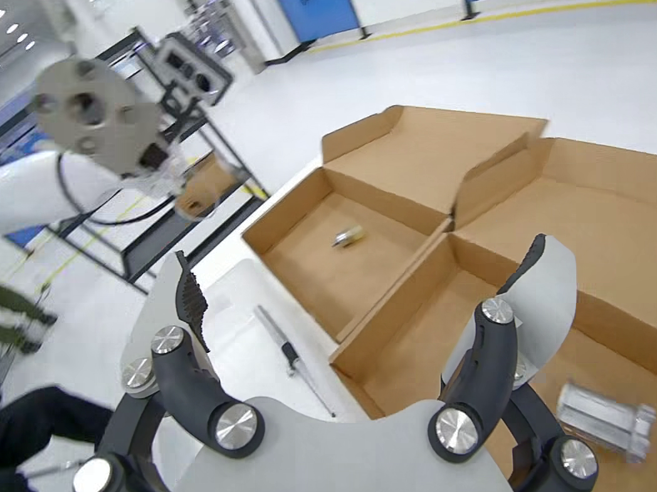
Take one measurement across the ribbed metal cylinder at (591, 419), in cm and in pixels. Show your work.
Physical size ≈ 6.8 cm
Edges: (556, 409), (649, 437)
Size in the image = √((649 − 556)² + (437 − 409)²) = 97 px
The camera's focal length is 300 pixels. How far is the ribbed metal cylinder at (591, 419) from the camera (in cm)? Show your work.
Distance from the camera = focal length × physical size ÷ size in the image = 300 × 6.8 ÷ 97 = 21.0 cm
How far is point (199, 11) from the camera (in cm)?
392.6
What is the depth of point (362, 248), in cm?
50.8
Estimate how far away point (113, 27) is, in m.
3.81
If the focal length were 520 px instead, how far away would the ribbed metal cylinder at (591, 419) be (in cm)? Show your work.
Distance from the camera = focal length × physical size ÷ size in the image = 520 × 6.8 ÷ 97 = 36.5 cm
